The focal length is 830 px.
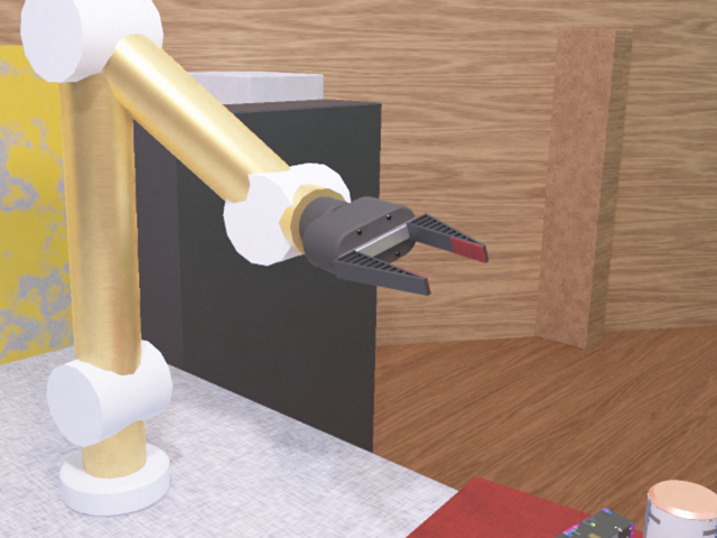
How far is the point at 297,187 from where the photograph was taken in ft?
2.823

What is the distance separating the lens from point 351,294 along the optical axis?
2.216 metres

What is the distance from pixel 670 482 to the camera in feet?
2.629

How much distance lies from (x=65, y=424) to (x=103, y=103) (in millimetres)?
365

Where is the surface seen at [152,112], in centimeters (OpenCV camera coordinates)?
(-21.0, -16.0, 84.3)

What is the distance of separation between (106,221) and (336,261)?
0.288m

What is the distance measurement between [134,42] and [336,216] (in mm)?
277

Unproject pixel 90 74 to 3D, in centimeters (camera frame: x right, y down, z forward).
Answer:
(-27.0, -19.5, 82.8)

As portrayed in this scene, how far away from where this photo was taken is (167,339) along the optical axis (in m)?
1.852

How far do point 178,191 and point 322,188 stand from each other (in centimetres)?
95.3

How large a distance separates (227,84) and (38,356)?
1.630 metres

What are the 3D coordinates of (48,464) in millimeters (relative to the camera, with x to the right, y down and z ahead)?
(-396, 250, 1051)

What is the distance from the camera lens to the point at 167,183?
174.5cm

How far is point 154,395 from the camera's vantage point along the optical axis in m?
0.956

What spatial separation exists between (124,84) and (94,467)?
437 mm

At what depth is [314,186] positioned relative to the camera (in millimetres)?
856

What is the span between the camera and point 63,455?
1.075 m

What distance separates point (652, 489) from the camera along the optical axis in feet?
2.593
